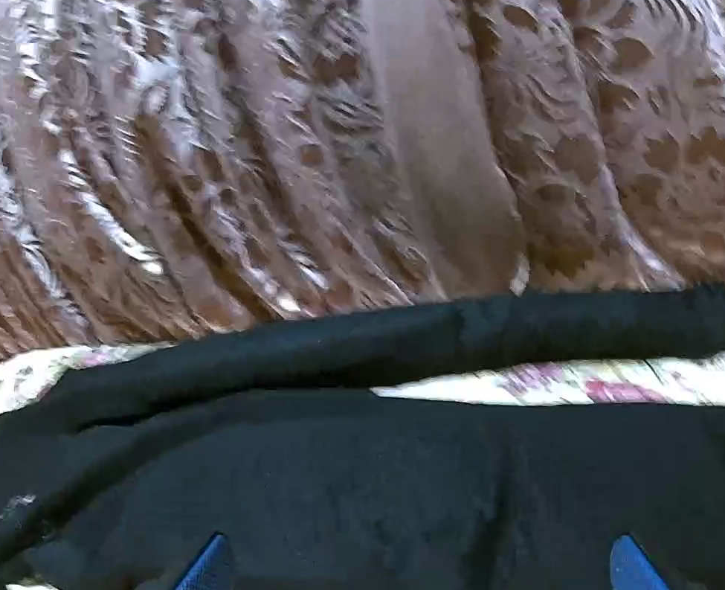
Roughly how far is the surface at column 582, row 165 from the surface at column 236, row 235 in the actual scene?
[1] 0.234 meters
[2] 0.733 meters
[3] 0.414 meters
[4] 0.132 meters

[3] 0.414 meters

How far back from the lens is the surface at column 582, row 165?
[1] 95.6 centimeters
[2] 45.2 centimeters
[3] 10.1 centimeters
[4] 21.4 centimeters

[2] 45.2 centimeters

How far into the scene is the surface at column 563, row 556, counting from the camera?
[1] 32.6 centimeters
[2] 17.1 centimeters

[2] 17.1 centimeters

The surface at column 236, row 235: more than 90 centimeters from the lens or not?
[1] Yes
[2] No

[2] No

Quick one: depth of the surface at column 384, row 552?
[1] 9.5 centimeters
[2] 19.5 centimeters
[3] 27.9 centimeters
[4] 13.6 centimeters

[2] 19.5 centimeters

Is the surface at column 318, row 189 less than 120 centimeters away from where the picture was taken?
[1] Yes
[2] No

[1] Yes

